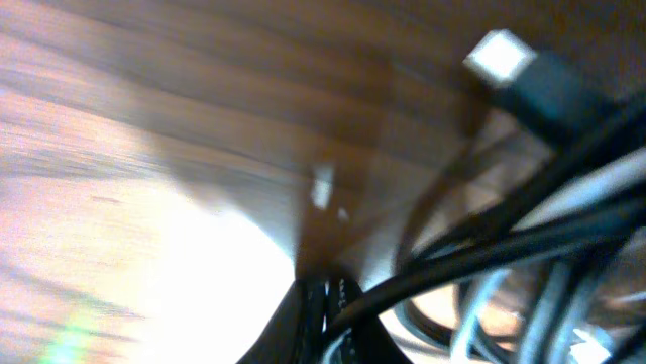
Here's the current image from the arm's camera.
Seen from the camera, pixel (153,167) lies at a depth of 7.3 cm.
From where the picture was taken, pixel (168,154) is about 7.1 cm away.
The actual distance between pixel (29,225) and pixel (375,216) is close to 8.9 cm.
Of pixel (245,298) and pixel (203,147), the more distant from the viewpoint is pixel (245,298).
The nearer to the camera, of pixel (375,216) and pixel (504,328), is pixel (375,216).
